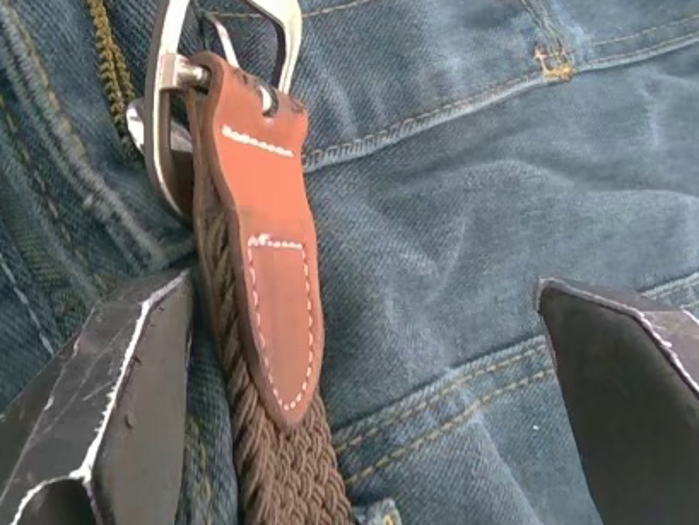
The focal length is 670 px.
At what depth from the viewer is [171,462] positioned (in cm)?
7.9

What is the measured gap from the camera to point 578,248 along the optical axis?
0.19 metres

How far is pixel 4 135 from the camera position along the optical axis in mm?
97

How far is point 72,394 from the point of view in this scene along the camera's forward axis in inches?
2.57

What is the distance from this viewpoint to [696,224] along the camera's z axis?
22.7cm

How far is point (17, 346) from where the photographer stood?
9.7 centimetres

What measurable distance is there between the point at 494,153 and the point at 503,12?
0.05 metres

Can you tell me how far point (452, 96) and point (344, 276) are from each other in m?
0.07

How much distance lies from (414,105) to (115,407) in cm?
11.9

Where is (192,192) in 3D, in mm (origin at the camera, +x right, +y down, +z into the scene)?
(-24, -10, 101)

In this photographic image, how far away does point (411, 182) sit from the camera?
15.9 cm

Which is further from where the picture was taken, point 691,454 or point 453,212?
point 453,212

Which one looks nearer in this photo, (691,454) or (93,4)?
(691,454)

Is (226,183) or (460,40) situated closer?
(226,183)

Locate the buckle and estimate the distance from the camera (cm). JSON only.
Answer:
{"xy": [219, 29], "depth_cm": 12.2}

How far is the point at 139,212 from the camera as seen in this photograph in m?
0.10

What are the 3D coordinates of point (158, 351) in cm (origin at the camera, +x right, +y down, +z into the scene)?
(-2.2, 1.0, 7.6)

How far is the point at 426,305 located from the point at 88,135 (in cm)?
7.9
